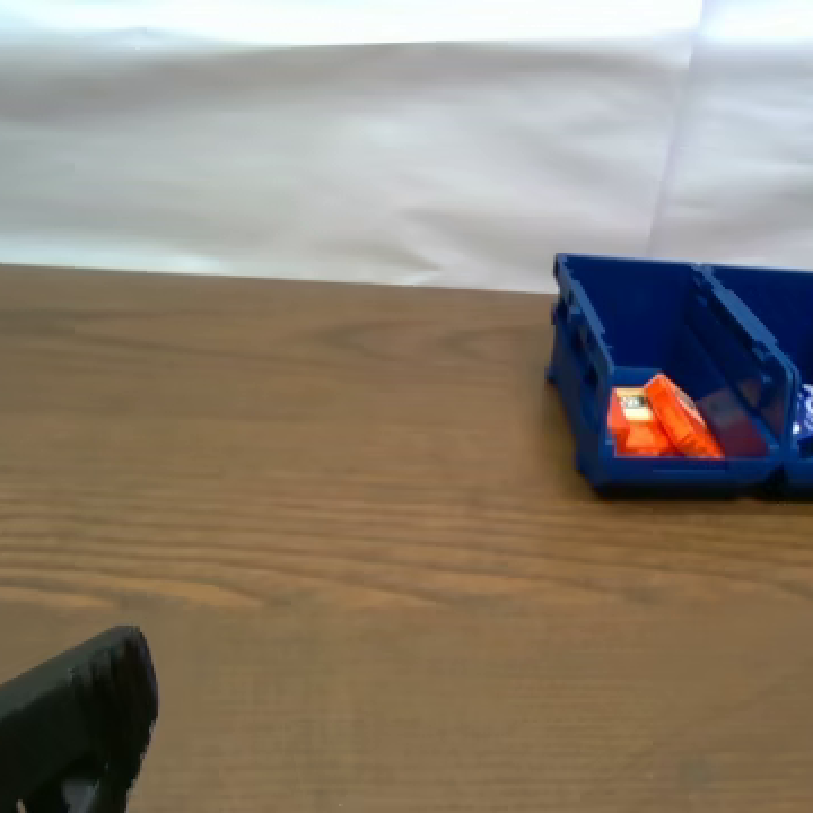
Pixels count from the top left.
* **TCP approach distance the tray at (689,306):** 0.398 m
* **the tray at (689,306) L/R of the gripper:** right
